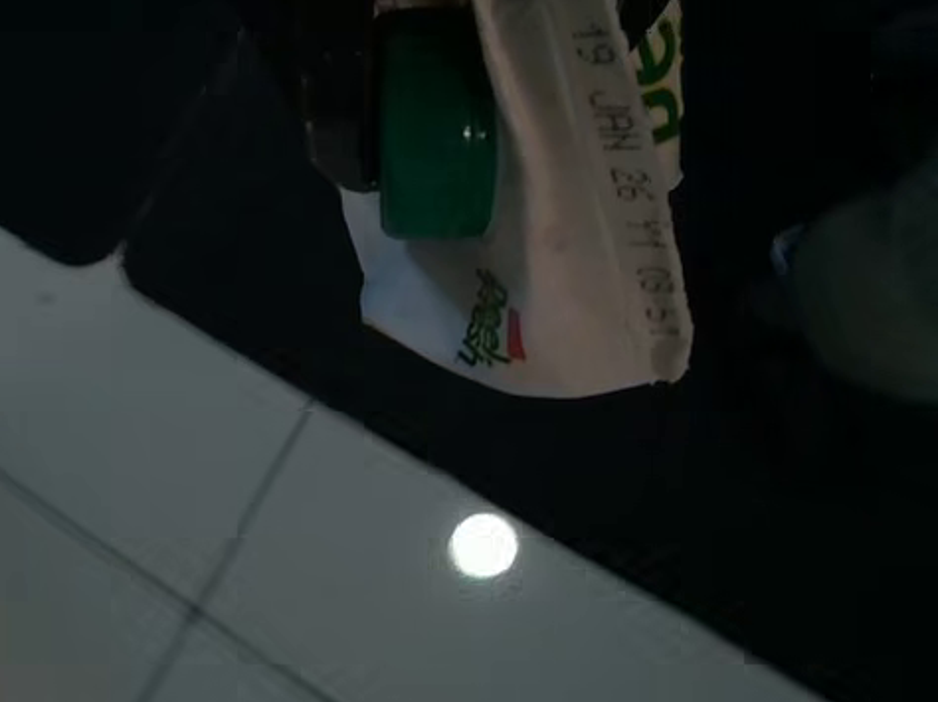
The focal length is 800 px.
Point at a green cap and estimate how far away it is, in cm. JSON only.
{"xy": [434, 149], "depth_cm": 8.0}
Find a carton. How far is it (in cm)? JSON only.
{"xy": [543, 175], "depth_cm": 7.5}
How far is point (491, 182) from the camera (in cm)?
8.0
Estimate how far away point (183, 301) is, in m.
0.50
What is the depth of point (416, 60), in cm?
8.0
